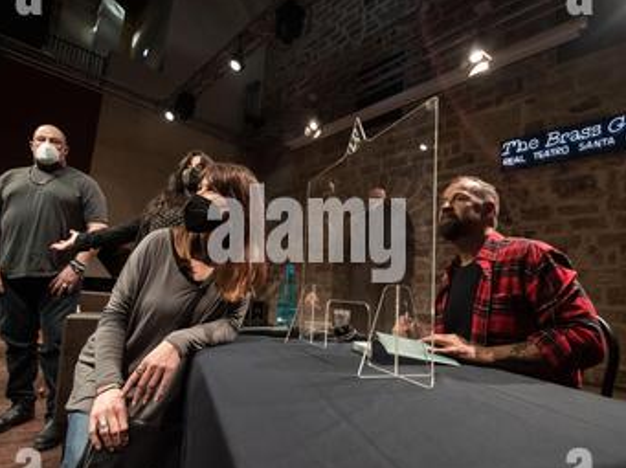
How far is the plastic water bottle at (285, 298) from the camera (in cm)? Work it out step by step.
Endpoints: (290, 263), (284, 325)
Actual size ≈ 31.6 cm
Apparent size = √((290 − 284)² + (325 − 263)²) = 62 px
Focal length ≈ 390 px
Distance = focal length × actual size / apparent size = 390 × 31.6 / 62 = 198.8 cm
